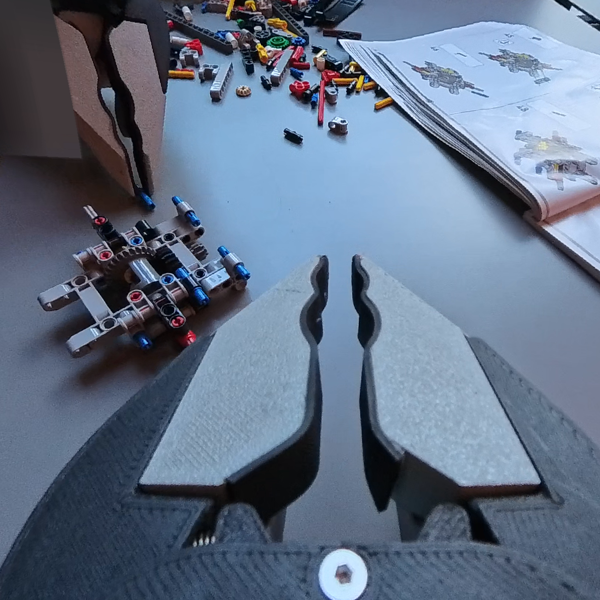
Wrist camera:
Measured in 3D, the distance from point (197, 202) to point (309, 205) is 7.4 centimetres.
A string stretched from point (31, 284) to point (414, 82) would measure 32.2 centimetres.
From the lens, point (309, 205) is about 26.9 centimetres away.
